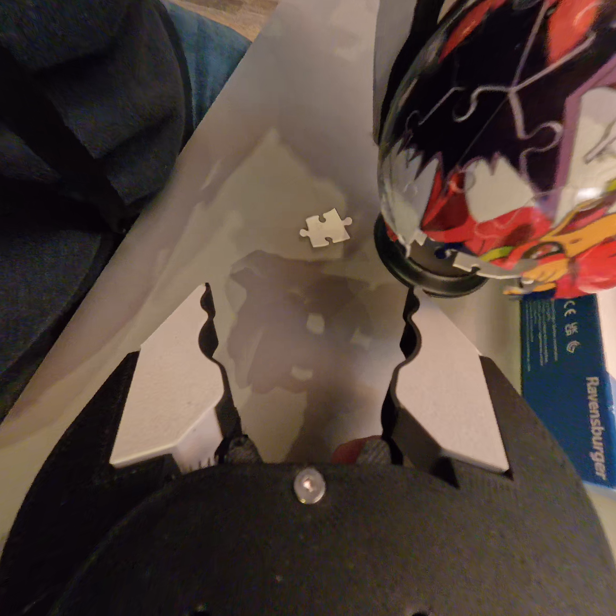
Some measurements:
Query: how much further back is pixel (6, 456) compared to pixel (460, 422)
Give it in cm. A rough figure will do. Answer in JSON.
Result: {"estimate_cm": 7}
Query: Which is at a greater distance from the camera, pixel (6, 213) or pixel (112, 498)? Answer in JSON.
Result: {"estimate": "pixel (6, 213)"}
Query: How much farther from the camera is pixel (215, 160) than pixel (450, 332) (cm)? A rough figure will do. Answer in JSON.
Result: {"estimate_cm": 11}
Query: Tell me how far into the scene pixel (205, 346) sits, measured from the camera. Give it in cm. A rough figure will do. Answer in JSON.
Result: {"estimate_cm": 10}
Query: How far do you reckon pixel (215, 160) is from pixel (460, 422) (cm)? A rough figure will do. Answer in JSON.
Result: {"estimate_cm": 24}
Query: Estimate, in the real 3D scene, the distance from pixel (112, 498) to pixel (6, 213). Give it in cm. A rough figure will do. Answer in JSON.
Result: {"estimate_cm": 15}
